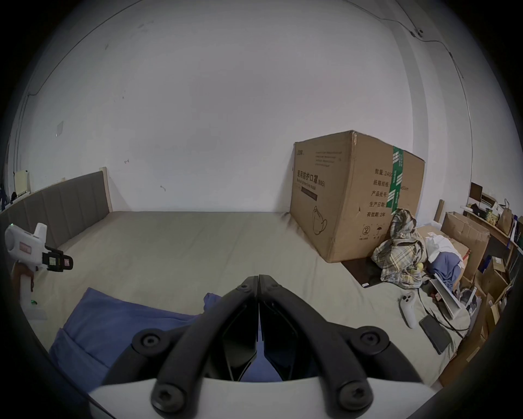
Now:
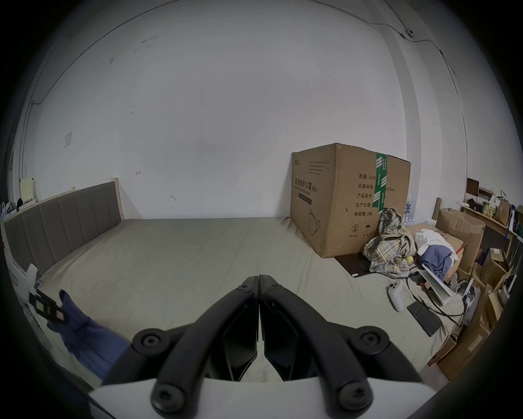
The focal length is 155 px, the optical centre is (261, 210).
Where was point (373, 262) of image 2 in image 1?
[385, 270]
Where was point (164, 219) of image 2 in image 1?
[154, 211]
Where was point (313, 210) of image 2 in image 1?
[319, 207]
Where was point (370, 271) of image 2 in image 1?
[381, 280]
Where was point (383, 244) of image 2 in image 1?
[397, 251]
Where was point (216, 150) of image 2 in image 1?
[211, 136]
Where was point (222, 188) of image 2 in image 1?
[217, 179]
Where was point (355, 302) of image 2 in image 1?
[366, 317]
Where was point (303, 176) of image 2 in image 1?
[307, 168]
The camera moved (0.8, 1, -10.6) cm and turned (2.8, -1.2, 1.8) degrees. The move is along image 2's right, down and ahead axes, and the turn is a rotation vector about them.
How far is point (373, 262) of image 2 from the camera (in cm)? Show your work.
In image 1: (385, 270)
Lens distortion: too large to triangulate
Estimated depth ~ 51.4 cm
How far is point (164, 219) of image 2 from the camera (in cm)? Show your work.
In image 1: (154, 211)
Lens distortion: too large to triangulate
Estimated depth ~ 108.0 cm
